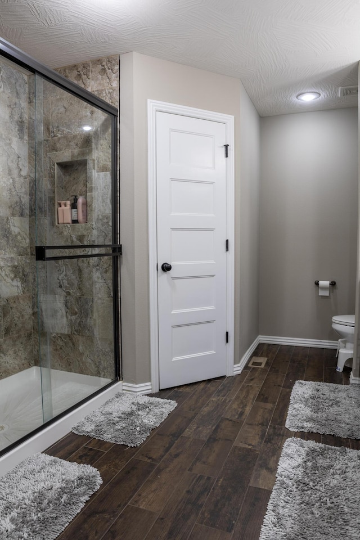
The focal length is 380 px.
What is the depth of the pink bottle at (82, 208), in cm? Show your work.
Opposite edges: (81, 196), (82, 223)
True size ≈ 18.1 cm
Size in the image = √((82 - 81)² + (223 - 196)²) = 27 px
Distance = focal length · true size / size in the image = 380 · 18.1 / 27 = 254.7 cm
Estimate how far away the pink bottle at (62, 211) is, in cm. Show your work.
Opposite edges: (61, 201), (62, 224)
True size ≈ 14.3 cm
Size in the image = √((62 - 61)² + (224 - 201)²) = 23 px
Distance = focal length · true size / size in the image = 380 · 14.3 / 23 = 236.3 cm
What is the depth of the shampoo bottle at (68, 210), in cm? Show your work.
Opposite edges: (66, 200), (67, 224)
True size ≈ 14.7 cm
Size in the image = √((67 - 66)² + (224 - 200)²) = 24 px
Distance = focal length · true size / size in the image = 380 · 14.7 / 24 = 232.8 cm
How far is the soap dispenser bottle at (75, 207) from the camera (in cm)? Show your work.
Opposite edges: (74, 195), (74, 223)
True size ≈ 17.9 cm
Size in the image = 223 - 195 = 28 px
Distance = focal length · true size / size in the image = 380 · 17.9 / 28 = 242.9 cm
